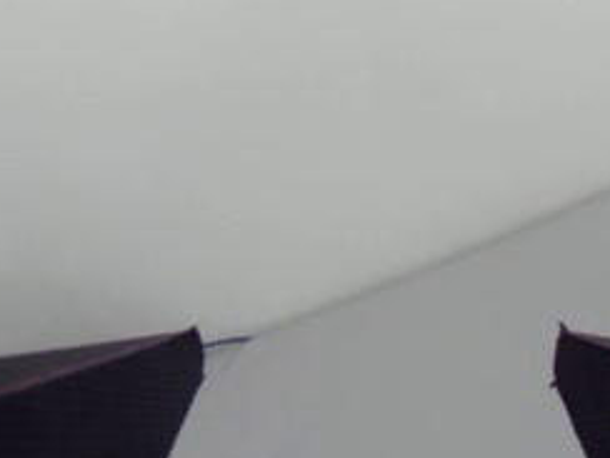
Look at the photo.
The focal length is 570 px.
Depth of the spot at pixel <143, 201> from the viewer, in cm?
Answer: 80.3
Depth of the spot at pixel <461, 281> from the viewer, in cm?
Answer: 67.5
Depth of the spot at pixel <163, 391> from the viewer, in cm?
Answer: 9.3
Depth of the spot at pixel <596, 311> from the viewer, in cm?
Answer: 46.3
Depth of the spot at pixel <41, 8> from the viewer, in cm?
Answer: 74.6
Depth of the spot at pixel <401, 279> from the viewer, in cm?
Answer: 78.1
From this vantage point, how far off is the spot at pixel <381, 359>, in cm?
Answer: 59.2
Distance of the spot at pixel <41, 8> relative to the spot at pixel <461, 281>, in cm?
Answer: 71.6
